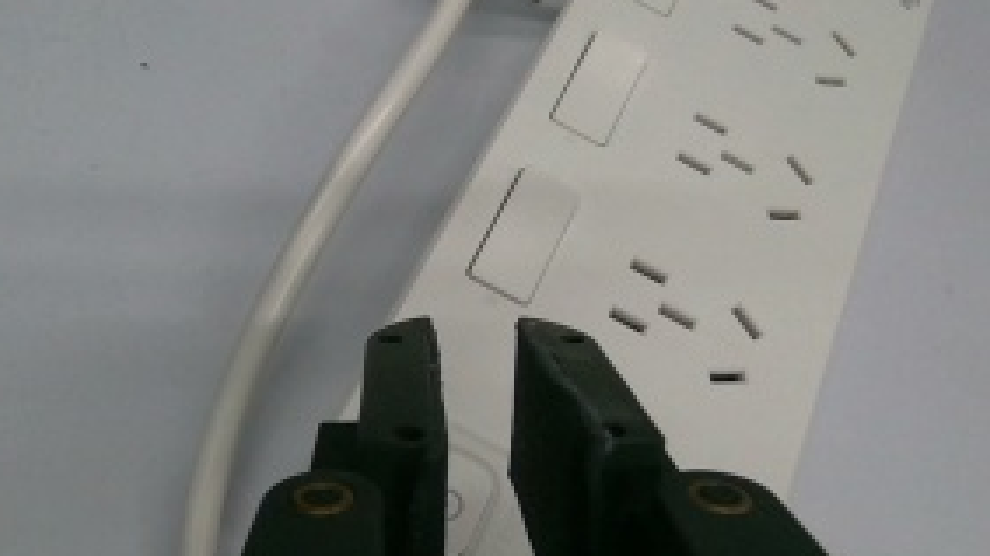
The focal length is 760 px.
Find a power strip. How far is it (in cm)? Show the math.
Location: (655, 222)
Edge pixels: (434, 248), (823, 363)
Size in the image = √((823 − 434)² + (363 − 248)²) = 406 px
Physical size ≈ 8.4 cm
Distance = focal length × physical size ÷ size in the image = 760 × 8.4 ÷ 406 = 15.7 cm
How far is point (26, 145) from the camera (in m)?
0.17
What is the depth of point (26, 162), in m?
0.17
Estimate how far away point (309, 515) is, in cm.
7.1
